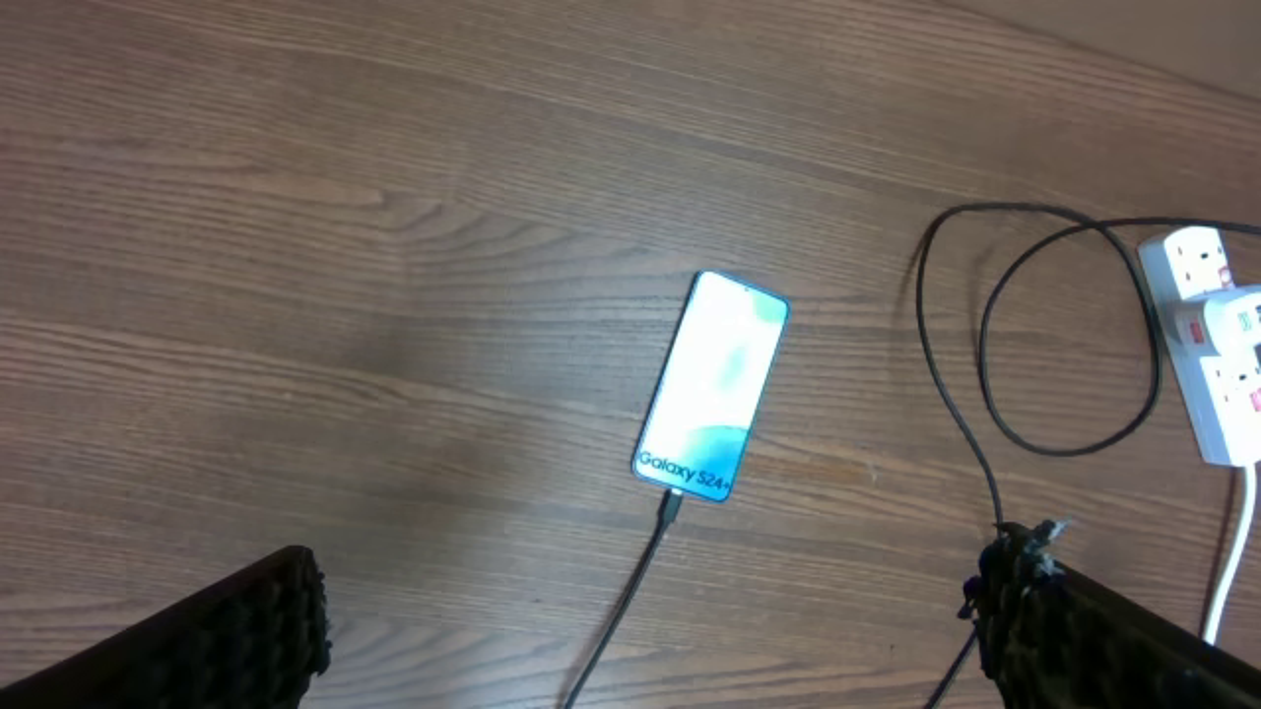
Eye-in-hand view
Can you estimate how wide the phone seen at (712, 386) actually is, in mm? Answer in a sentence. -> The phone seen at (712, 386) is approximately 76 mm in width.
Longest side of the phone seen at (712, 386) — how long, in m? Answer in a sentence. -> The overall length of the phone seen at (712, 386) works out to 0.156 m.
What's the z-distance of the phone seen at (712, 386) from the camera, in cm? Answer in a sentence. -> The distance between the lens and the phone seen at (712, 386) is 46.4 cm.
